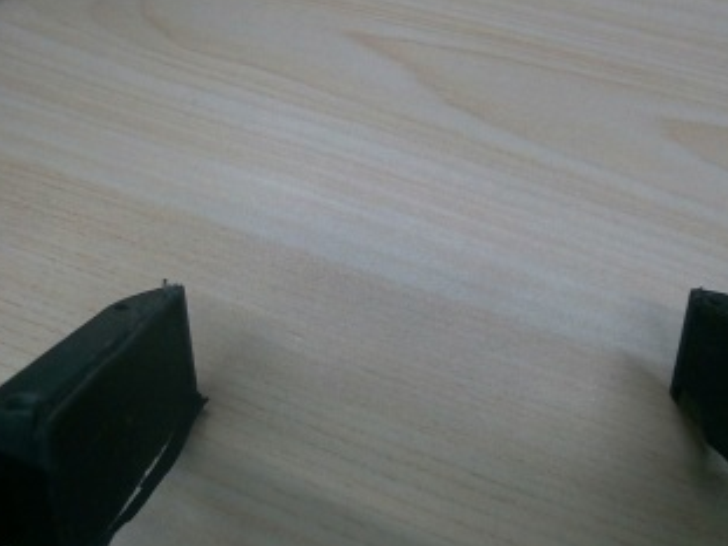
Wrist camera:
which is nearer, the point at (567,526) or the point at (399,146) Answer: the point at (567,526)
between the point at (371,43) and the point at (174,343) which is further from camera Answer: the point at (371,43)
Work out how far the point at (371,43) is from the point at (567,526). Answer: about 0.127 meters
